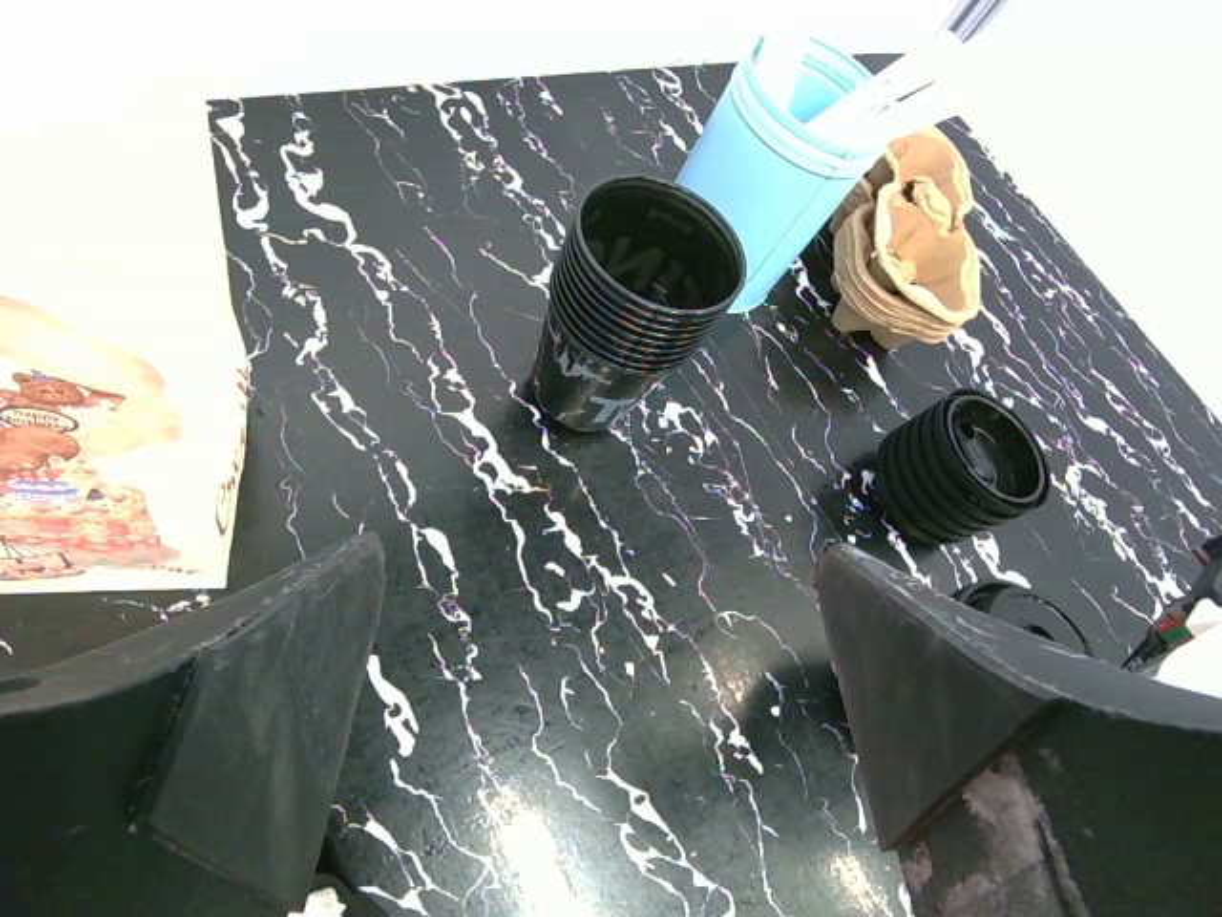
> Along whichever side is longest, how long is the lidless black cup located at <652, 266>, in cm?
14.7 centimetres
> Does the lidless black cup located at <652, 266> measure less than 5 centimetres from side to side?
no
> For this image, determine the depth of the lidless black cup located at <652, 266>. Give it in cm.
41.9 centimetres
